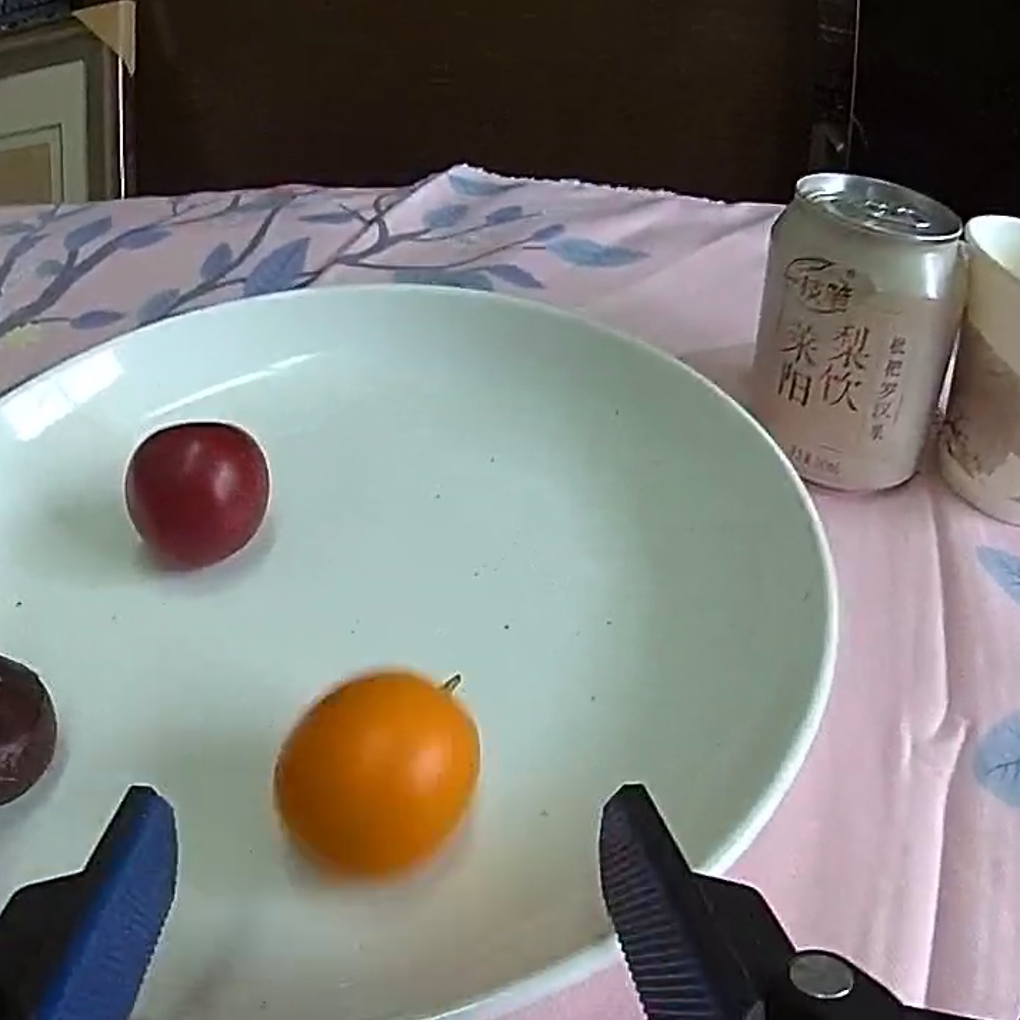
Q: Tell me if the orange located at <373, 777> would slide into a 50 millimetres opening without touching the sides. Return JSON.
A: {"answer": true}
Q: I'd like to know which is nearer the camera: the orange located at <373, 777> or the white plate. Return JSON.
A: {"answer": "orange"}
